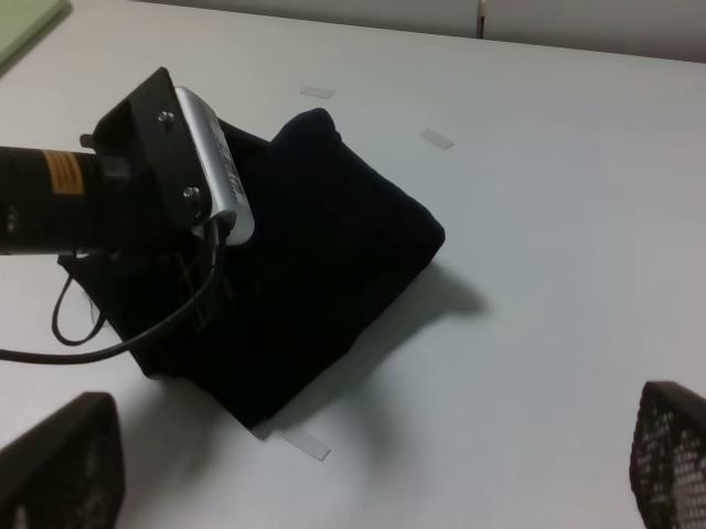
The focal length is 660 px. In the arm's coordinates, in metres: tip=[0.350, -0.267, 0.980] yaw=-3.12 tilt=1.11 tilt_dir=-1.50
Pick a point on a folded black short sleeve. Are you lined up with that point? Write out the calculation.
Folded black short sleeve: pixel (330, 265)
Going straight down, the gripper lands: below the image
Offset right in the image ≈ -0.037 m
Offset up in the image ≈ 0.224 m
Image right, in the arm's axes = (cos(yaw), sin(yaw)) = (cos(-3.12), sin(-3.12)) = (-1.000, -0.022)
Image up, in the arm's axes = (-sin(yaw), cos(yaw)) = (0.022, -1.000)
Move = offset right * image right + offset up * image up = -0.037 * (-1.000, -0.022) + 0.224 * (0.022, -1.000) = (0.042, -0.223) m
Goal = tip + move = (0.350, -0.267) + (0.042, -0.223) = (0.392, -0.490) m
Distance to move = sqrt(0.042^2 + (-0.223)^2) = 0.227 m
Lined up (within 0.02 m)? 0.227 >= 0.02, so no
